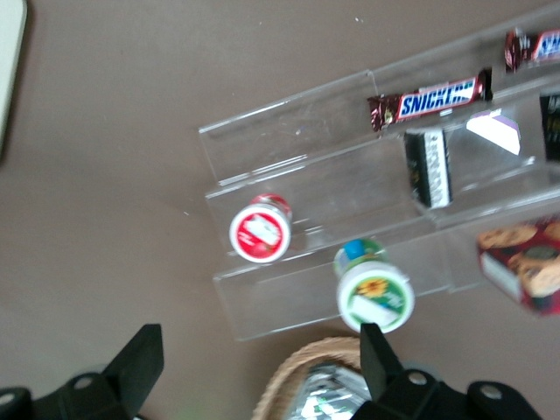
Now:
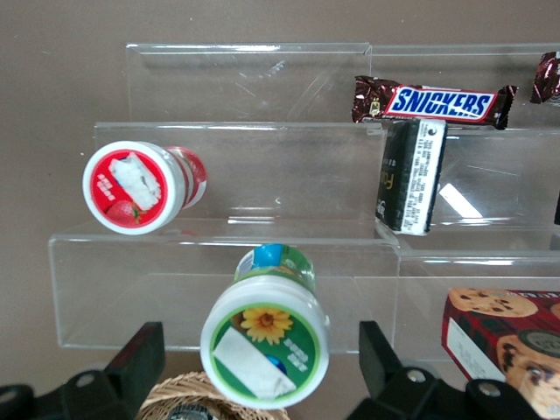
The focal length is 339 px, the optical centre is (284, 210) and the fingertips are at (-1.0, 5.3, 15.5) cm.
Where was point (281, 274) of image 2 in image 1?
[370, 259]
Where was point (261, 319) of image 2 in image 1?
[369, 286]
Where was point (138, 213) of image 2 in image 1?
[269, 248]
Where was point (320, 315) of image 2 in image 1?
[402, 275]
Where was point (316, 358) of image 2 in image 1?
[405, 298]
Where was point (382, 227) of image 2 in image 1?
[420, 205]
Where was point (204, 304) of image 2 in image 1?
[321, 289]
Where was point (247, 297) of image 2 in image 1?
[358, 278]
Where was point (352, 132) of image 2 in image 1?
[378, 146]
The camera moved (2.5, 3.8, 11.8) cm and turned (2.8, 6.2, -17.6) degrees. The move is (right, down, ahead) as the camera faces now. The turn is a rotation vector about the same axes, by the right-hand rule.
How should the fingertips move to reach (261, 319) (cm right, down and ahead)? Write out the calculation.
Match in image 1: (369, 286)
Lens distortion: too large to triangulate
Depth ≈ 13.6 cm
Right of the camera = (x - centre x) · depth / focal length = (261 - 284) · 13.6 / 339 = -0.9 cm
Down from the camera = (y - centre y) · depth / focal length = (319 - 210) · 13.6 / 339 = 4.4 cm
From the fingertips = (right, down, depth) - fingertips = (-0.9, 4.4, 13.6) - (-1.0, 5.3, 15.5) = (0.1, -0.9, -1.9) cm
Between the fingers? maybe
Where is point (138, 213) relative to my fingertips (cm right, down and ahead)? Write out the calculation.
Match in image 1: (269, 248)
Lens distortion: small
With the camera's turn undone = (269, 248) rotated by (-2.8, -6.2, 17.6) degrees = (219, 253)
Parallax in x = 219 - 138 = 81 px
Pixels from centre = 219 - 284 = -65 px
Depth = (focal length · move right - pixels from centre · move ahead) / parallax = (339 · 2.5 - (-65) · 11.8) / 81 = (847.5 - (-767)) / 81 = 1614.5 / 81 = 19.9 cm
Right of the camera = (x - centre x) · depth / focal length = (138 - 284) · 19.9 / 339 = -8.6 cm
Down from the camera = (y - centre y) · depth / focal length = (213 - 210) · 19.9 / 339 = 0.2 cm
From the fingertips = (right, down, depth) - fingertips = (-8.6, 0.2, 19.9) - (-1.0, 5.3, 15.5) = (-7.6, -5.1, 4.4) cm
Between the fingers? no
